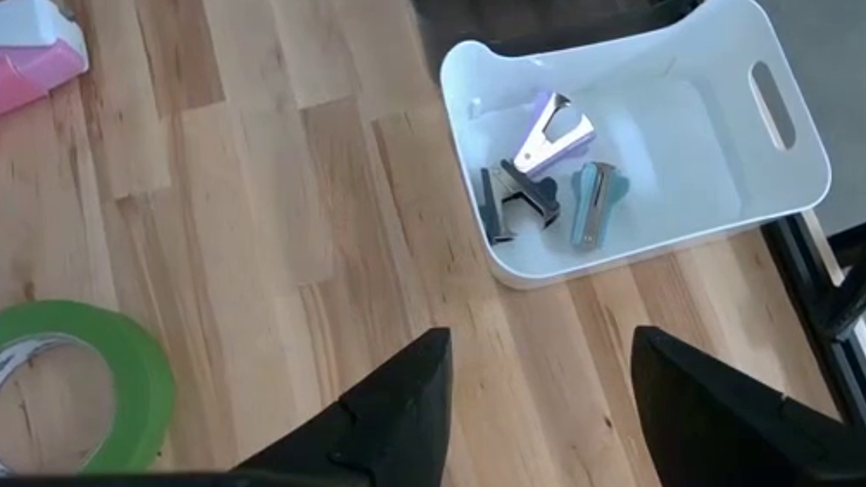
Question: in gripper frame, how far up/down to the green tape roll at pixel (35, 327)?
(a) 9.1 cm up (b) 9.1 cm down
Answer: b

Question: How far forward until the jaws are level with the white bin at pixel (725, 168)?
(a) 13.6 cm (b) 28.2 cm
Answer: b

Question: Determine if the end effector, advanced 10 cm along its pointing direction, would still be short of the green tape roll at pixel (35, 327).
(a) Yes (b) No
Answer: a

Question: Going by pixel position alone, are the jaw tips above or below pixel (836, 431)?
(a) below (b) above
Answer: b

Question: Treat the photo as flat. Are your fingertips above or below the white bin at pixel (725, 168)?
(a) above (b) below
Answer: b

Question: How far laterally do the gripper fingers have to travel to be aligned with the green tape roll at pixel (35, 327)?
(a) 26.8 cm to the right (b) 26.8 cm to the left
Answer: b

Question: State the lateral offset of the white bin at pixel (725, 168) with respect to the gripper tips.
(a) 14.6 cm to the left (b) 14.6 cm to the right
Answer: b

